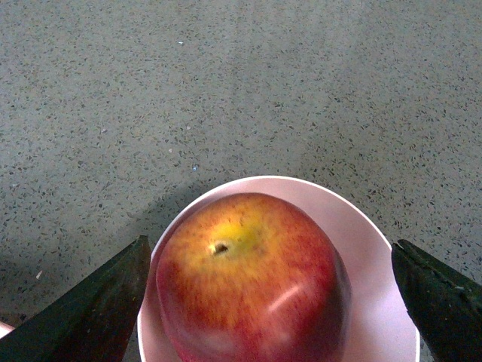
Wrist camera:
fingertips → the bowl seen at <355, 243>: 4.8 cm
